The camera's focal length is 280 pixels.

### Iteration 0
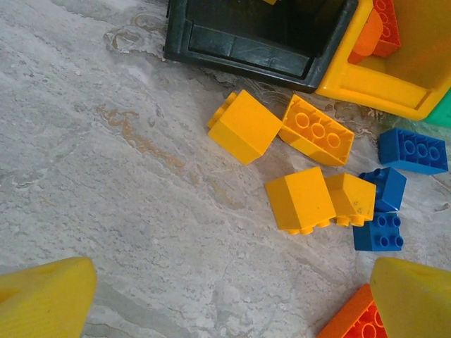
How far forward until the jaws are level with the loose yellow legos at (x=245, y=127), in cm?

roughly 11.5 cm


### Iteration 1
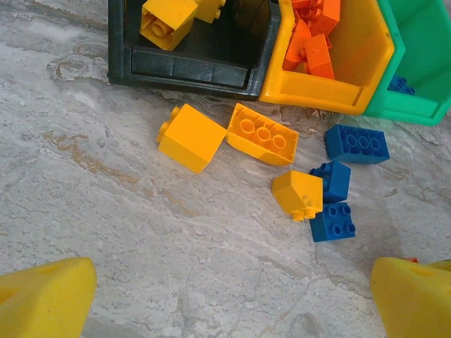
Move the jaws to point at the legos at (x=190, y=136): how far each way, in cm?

3.1 cm to the left, 0.6 cm up

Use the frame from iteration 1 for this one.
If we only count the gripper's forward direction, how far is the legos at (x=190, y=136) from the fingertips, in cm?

roughly 12.2 cm

